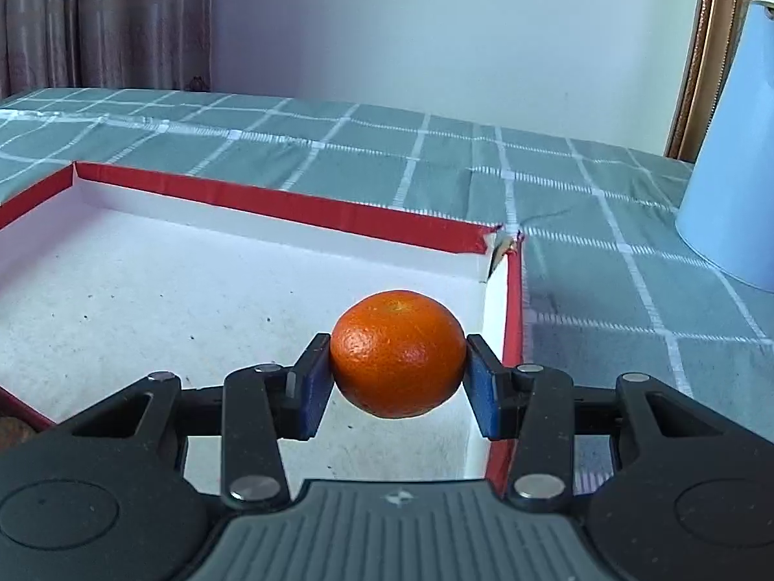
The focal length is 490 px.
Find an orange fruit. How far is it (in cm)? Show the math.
Position in the image: (397, 345)
Edges: (330, 354), (465, 354)
Size in pixels = 465 − 330 = 135 px
Real size ≈ 3.5 cm
Depth = focal length × real size / size in pixels = 490 × 3.5 / 135 = 12.7 cm
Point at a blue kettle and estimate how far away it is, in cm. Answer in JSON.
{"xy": [761, 199], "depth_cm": 30.1}
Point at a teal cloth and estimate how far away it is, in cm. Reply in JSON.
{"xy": [592, 296], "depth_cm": 28.5}
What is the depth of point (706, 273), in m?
0.325
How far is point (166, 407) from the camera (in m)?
0.075
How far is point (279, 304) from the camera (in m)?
0.249
